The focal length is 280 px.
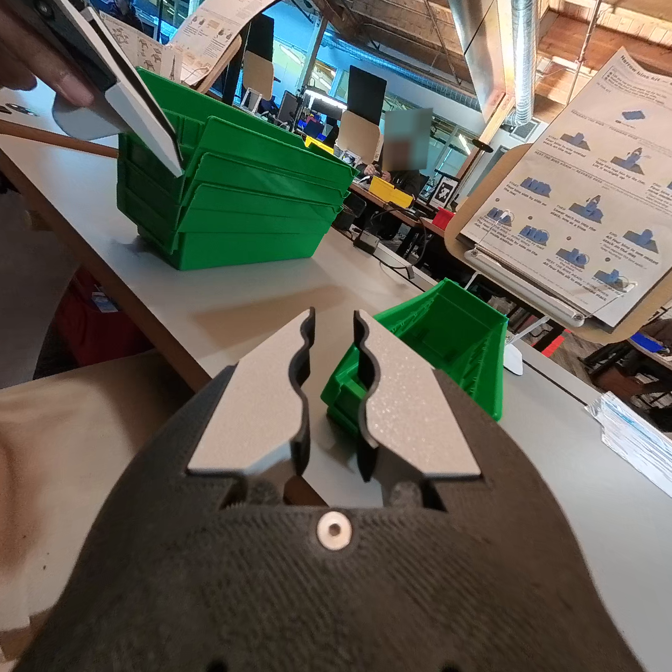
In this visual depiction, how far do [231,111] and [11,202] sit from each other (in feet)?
1.388

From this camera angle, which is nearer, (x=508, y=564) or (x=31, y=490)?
(x=508, y=564)

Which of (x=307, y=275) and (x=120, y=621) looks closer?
(x=120, y=621)

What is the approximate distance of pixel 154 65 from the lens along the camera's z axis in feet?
2.947

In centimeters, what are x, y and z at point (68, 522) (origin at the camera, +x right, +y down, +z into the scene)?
(-19.8, 13.8, 20.8)

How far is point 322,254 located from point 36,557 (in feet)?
1.717

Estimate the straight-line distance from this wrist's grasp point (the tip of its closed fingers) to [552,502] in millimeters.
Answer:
115

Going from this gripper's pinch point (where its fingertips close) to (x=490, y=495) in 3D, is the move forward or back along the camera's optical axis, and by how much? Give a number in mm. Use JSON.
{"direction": "back", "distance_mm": 93}

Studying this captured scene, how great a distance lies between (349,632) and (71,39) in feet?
0.965

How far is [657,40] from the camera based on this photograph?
3.394m

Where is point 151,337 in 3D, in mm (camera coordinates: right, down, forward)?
(-168, 1, 257)

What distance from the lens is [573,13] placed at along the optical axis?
12.033 feet

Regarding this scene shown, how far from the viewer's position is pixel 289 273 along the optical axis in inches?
17.24

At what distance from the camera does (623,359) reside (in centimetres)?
363.8

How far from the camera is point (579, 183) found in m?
0.474

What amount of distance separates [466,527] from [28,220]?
0.568 metres

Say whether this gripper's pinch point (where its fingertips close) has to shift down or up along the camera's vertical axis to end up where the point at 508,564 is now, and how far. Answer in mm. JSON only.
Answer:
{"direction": "down", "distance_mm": 52}

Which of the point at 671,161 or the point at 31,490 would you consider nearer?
the point at 31,490

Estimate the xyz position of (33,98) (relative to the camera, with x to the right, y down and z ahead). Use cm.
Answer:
(-52.5, -41.2, 48.9)

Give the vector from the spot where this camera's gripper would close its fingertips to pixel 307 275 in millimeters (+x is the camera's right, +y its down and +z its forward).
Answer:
(-46, -84, 309)

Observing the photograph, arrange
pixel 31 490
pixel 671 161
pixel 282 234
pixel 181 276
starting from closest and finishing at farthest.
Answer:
1. pixel 31 490
2. pixel 181 276
3. pixel 282 234
4. pixel 671 161

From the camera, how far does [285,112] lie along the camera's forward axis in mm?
3220

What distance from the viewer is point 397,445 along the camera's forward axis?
2.72 inches

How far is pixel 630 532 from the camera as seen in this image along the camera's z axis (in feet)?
1.038

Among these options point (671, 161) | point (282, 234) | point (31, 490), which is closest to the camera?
point (31, 490)

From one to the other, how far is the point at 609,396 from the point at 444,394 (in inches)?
35.15

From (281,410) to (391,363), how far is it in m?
0.040
